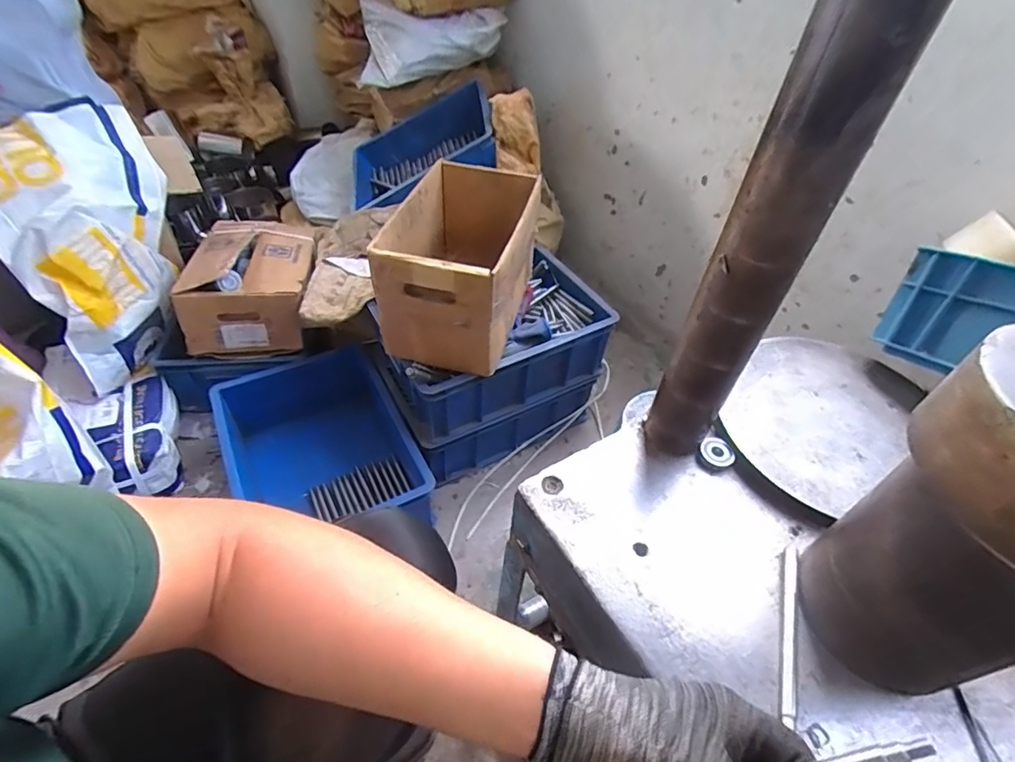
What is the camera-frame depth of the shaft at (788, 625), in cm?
42.8
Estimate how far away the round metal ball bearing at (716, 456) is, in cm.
54.0
